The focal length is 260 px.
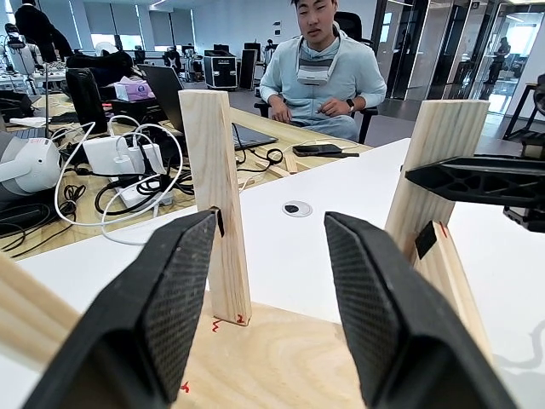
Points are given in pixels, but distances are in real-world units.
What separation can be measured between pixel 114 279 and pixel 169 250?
1.3cm

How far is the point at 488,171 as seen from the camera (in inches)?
6.12

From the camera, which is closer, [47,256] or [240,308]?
[240,308]

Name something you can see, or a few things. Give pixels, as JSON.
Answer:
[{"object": "cable grommet", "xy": [296, 208]}]

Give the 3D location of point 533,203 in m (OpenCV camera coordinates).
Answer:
(0.155, -0.005, 0.151)

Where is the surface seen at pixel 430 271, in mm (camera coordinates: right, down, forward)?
(105, 39, 170)

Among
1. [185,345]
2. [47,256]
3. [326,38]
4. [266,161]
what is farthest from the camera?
[326,38]

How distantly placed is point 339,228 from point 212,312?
0.583 feet

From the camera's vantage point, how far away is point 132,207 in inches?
18.78

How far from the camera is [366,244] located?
6.8cm

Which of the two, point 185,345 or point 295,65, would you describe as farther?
point 295,65

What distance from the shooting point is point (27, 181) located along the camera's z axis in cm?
44.2

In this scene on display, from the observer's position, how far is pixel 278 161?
0.726 m

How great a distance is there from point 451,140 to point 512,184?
0.141 feet

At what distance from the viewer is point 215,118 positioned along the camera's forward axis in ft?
0.462

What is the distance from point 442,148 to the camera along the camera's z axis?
17.4 centimetres

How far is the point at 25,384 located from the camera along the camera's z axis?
0.231 meters

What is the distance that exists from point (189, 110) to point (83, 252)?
0.362 metres
